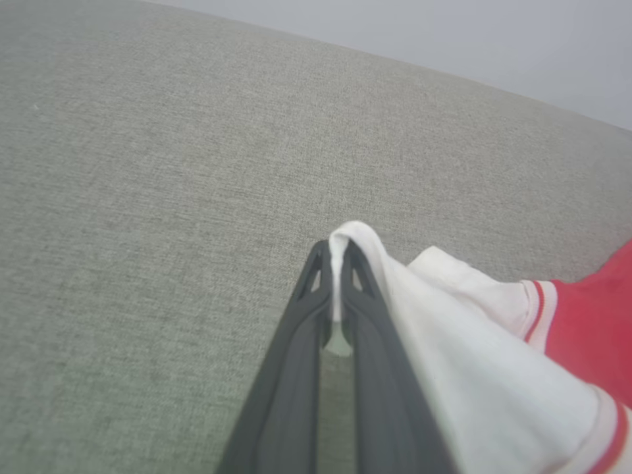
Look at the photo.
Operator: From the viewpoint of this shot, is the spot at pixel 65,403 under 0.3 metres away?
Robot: yes
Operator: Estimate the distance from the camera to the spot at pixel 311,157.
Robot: Its depth is about 0.201 metres.
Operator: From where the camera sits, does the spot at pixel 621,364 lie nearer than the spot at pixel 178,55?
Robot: yes
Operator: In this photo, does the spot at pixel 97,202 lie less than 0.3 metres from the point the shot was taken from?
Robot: yes
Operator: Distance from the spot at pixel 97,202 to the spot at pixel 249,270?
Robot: Just about 0.081 metres.
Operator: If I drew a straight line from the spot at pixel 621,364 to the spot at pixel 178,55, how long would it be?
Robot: Best guess: 0.356 metres.
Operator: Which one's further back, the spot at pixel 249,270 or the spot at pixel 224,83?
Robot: My answer is the spot at pixel 224,83.
